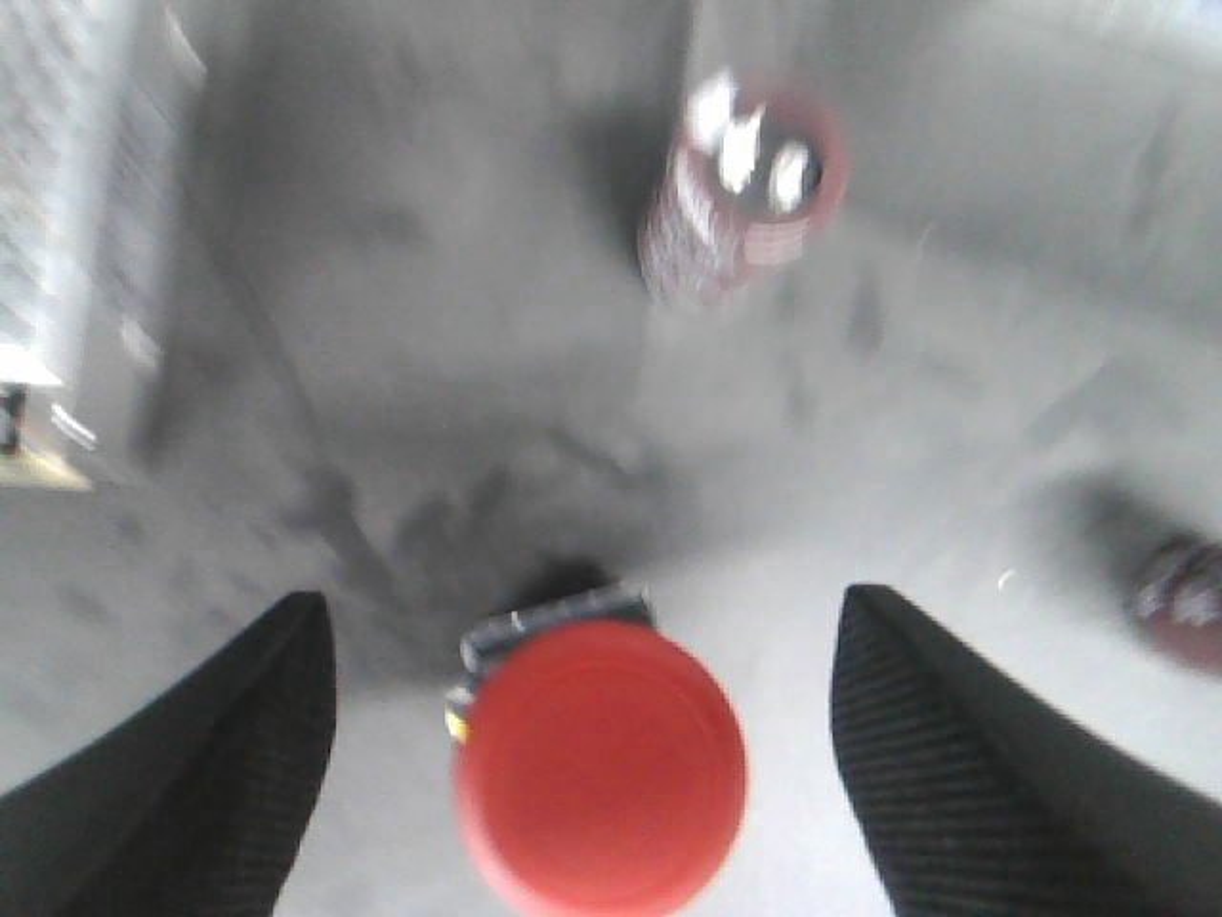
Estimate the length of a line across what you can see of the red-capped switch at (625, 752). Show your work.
True size ≈ 4.0 cm
Opposite edges: (453, 773), (741, 739)
Apparent size = √((741 - 453)² + (773 - 739)²) = 290 px
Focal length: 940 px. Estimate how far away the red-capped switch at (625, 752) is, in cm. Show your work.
Distance = focal length · true size / apparent size = 940 · 4.0 / 290 = 13.0 cm
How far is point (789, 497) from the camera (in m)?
0.21
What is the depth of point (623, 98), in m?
0.22
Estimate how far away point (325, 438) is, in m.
0.21
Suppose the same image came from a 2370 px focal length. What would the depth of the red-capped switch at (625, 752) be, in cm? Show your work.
Distance = focal length · true size / apparent size = 2370 · 4.0 / 290 = 32.7 cm
